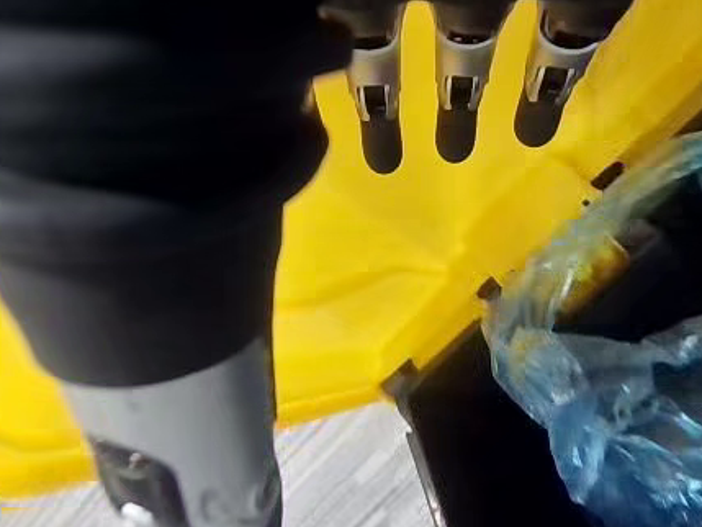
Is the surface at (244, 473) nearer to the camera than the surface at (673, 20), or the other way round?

surface at (244, 473)

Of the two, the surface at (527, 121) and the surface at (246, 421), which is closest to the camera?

surface at (246, 421)

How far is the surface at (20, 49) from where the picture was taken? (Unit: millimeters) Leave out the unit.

36

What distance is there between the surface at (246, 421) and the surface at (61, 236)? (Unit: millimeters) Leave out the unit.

34

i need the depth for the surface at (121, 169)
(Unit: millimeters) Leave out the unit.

44

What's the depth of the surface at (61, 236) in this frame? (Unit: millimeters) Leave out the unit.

45

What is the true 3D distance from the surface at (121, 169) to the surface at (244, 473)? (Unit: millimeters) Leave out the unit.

47

